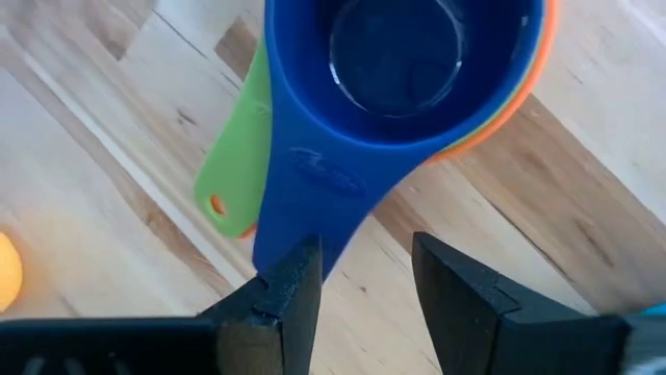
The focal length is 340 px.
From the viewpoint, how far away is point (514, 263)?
0.155 meters

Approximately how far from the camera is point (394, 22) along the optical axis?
14.4cm

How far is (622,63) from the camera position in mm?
134

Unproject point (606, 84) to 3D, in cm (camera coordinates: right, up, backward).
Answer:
(10.9, 4.2, -13.6)

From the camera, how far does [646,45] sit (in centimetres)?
13.1

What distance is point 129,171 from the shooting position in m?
0.195

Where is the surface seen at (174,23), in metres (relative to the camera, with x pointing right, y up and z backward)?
(-0.086, 0.086, -0.174)

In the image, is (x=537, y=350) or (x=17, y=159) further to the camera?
(x=17, y=159)

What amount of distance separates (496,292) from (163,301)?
20.1cm

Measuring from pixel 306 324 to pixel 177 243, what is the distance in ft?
0.478

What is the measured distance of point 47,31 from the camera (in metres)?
0.193

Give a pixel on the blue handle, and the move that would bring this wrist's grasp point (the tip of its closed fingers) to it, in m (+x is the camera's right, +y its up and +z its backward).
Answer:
[307,193], offset (-0.021, 0.017, -0.002)

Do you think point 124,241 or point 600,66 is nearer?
point 600,66

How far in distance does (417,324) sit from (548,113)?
0.116m

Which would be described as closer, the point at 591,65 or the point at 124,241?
the point at 591,65

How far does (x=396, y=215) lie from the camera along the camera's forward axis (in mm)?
164

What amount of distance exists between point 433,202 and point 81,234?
0.705ft

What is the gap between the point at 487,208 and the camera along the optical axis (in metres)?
0.154
